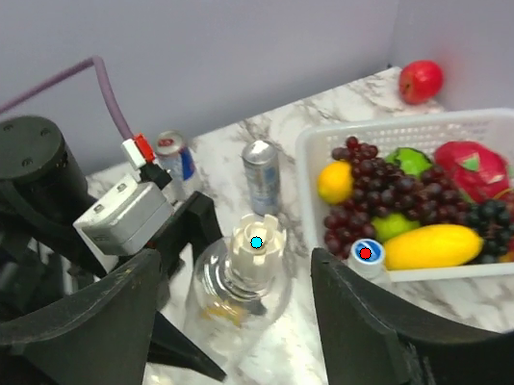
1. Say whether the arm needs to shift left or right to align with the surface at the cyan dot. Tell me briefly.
I'd say right.
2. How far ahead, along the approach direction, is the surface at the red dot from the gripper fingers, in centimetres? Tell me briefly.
11.3 cm.
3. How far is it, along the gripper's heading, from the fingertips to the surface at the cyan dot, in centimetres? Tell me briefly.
The surface at the cyan dot is 4.1 cm ahead.
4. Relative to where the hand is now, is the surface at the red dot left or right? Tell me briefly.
It's right for the surface at the red dot.
